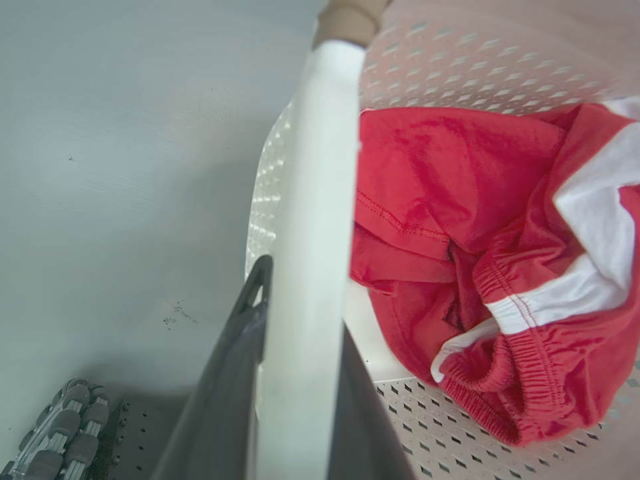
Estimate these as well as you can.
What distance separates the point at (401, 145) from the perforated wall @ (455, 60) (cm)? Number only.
4.9

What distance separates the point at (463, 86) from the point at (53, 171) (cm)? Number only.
34.3

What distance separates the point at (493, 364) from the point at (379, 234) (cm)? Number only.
9.8

